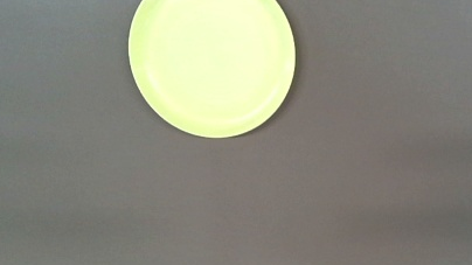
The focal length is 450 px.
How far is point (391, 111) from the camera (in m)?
0.539
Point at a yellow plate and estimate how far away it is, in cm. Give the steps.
Position in the image: (212, 53)
Edges: (129, 51), (295, 51)
Size in pixels = 295 - 129 = 166 px
Actual size ≈ 18.4 cm
Distance = focal length × actual size / size in pixels = 450 × 18.4 / 166 = 49.9 cm
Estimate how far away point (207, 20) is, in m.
0.500
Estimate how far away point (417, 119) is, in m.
0.543
